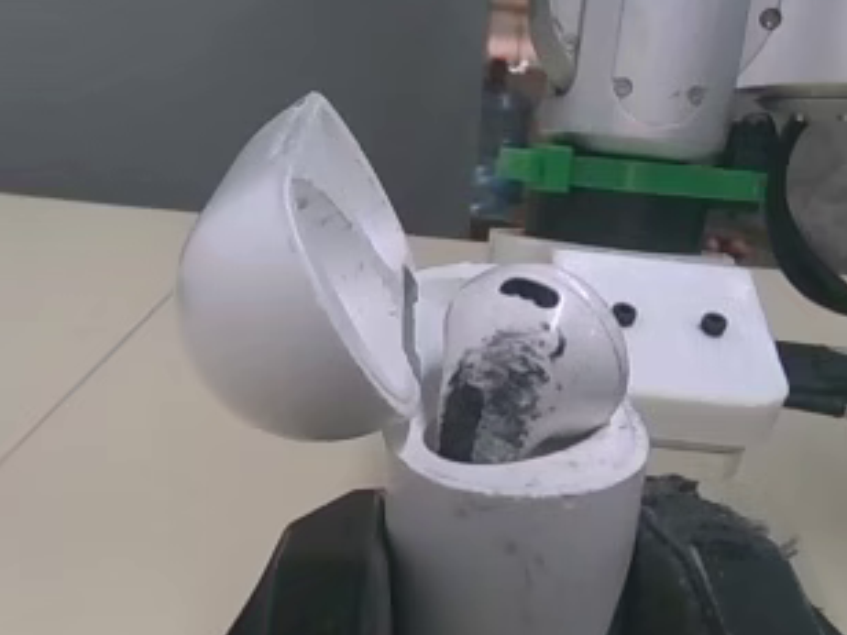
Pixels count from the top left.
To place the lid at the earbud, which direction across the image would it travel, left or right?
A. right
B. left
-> A
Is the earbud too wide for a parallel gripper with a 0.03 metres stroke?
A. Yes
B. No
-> B
